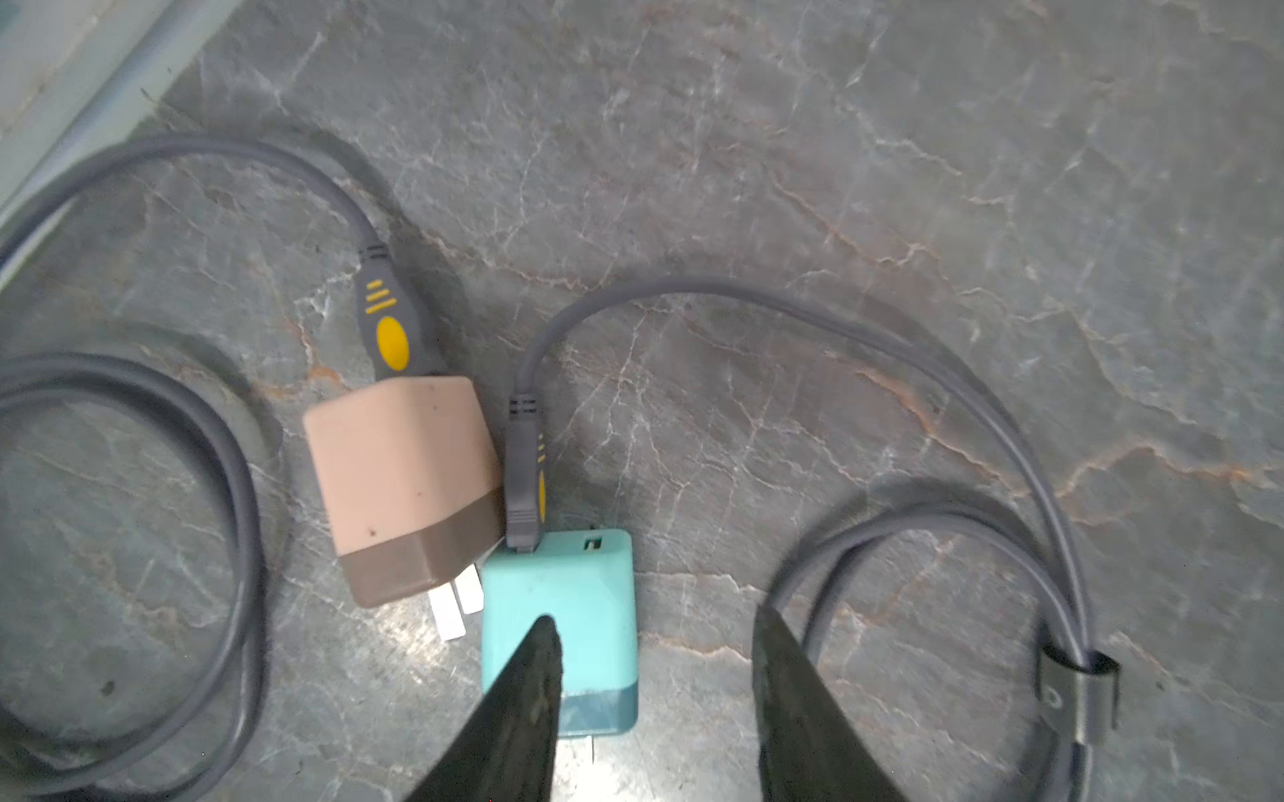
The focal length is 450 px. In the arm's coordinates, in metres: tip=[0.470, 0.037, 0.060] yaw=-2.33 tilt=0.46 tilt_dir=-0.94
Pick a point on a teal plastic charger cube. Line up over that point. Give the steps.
Teal plastic charger cube: pixel (572, 580)
Where the gripper would land: (641, 590)
Offset right in the image ≈ -0.018 m
Offset up in the image ≈ 0.004 m
Image right, in the arm's axes = (cos(yaw), sin(yaw)) = (cos(-2.33), sin(-2.33)) = (-0.688, -0.725)
Image up, in the arm's axes = (-sin(yaw), cos(yaw)) = (0.725, -0.688)
Move = offset right × image right + offset up × image up = -0.018 × (-0.688, -0.725) + 0.004 × (0.725, -0.688) = (0.015, 0.010) m
Goal = tip + move = (0.470, 0.037) + (0.015, 0.010) = (0.485, 0.047) m
Length of the move = √(0.015² + 0.010²) = 0.018 m
Lined up before the move (within 0.02 m)? 0.018 < 0.02, so yes
